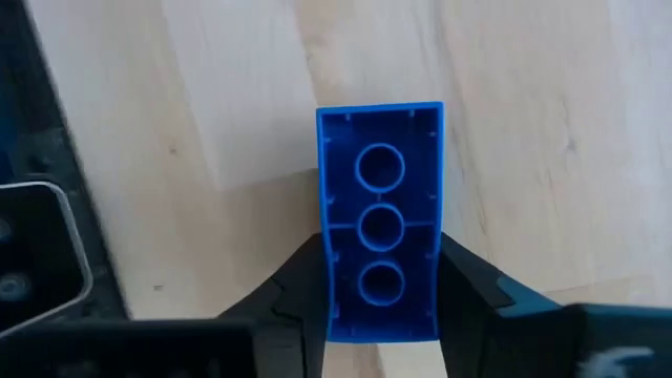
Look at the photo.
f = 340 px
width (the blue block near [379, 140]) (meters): 0.029
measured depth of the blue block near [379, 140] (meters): 0.085
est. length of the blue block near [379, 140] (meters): 0.059
